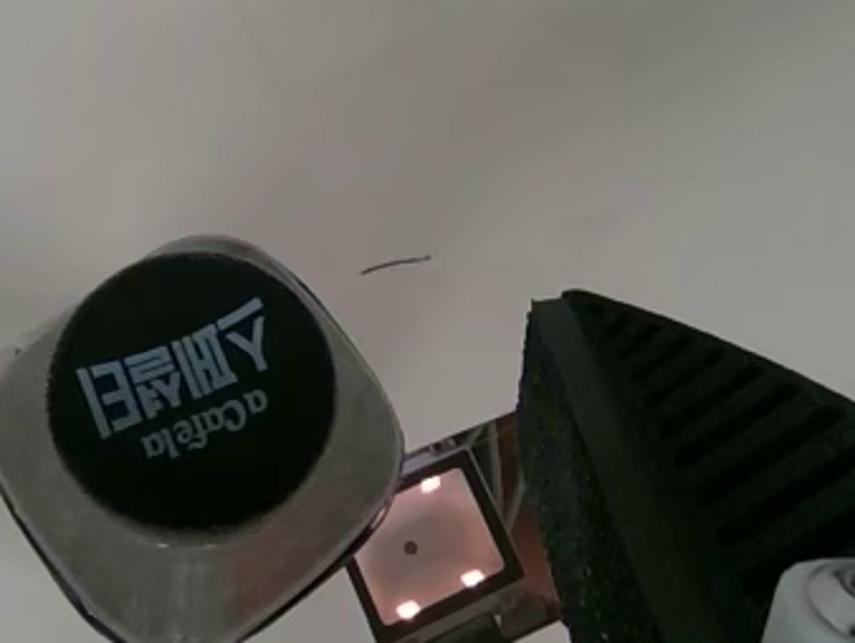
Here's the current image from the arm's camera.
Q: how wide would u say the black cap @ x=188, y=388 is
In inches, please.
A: roughly 1.5 inches
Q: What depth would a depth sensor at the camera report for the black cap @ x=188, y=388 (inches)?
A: roughly 5.2 inches
